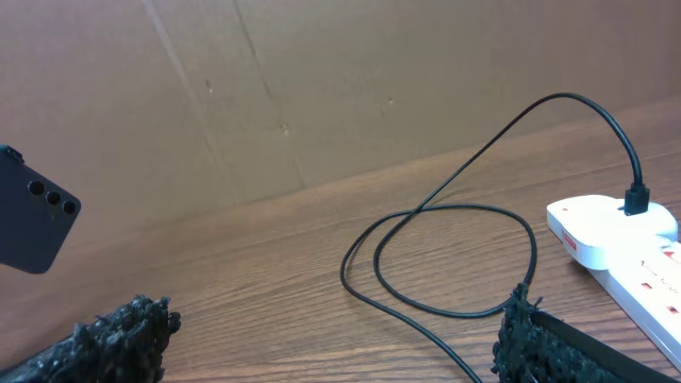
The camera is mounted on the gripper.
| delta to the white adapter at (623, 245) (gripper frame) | right: 21.6 centimeters, then down: 7.4 centimeters, then forward: 14.8 centimeters |
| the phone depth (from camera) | 29.7 centimeters |
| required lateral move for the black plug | right |
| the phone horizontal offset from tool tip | left: 26.0 centimeters |
